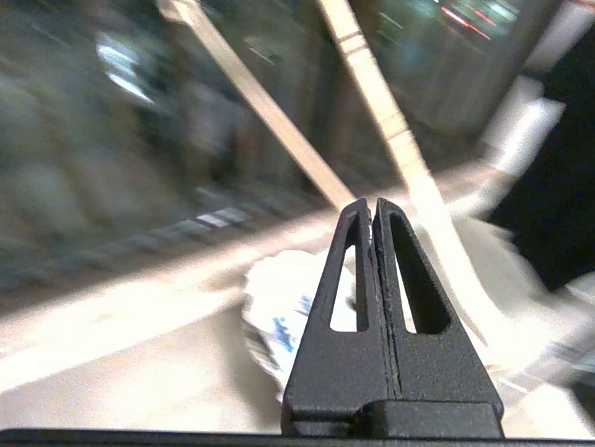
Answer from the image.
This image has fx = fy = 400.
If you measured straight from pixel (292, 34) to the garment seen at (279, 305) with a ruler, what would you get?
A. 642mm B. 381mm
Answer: A
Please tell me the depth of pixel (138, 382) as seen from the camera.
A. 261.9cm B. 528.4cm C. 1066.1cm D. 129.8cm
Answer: D
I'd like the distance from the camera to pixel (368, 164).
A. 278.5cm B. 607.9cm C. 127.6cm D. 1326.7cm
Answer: C
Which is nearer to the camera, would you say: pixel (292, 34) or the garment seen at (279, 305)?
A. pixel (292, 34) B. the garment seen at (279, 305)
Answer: A
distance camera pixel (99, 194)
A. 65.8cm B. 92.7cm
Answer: B
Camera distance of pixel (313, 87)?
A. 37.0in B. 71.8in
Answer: A
